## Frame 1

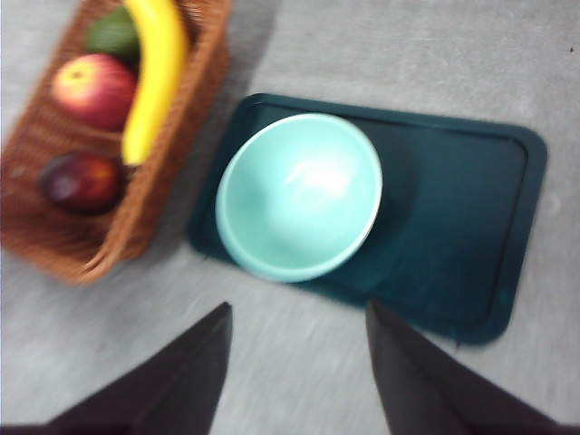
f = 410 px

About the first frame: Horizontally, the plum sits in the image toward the left.
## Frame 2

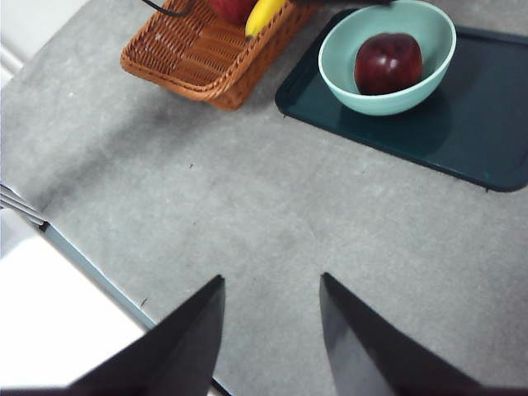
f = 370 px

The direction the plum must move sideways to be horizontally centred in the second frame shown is left.
